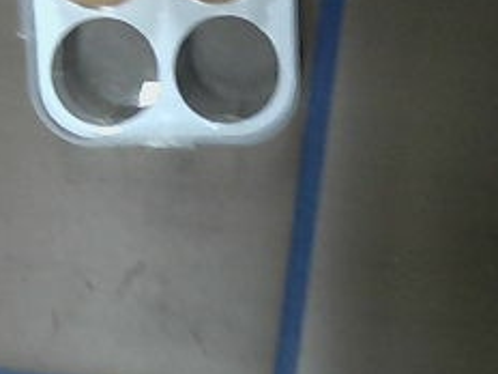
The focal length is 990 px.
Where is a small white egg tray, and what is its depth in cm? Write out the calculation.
Position in the image: (166, 13)
Edges: (22, 10), (295, 2)
Apparent span = √((295 - 22)² + (10 - 2)²) = 273 px
True span ≈ 10.2 cm
Depth = focal length · true span / apparent span = 990 · 10.2 / 273 = 37.0 cm
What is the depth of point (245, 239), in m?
0.415
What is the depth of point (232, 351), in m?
0.421
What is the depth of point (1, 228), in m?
0.415
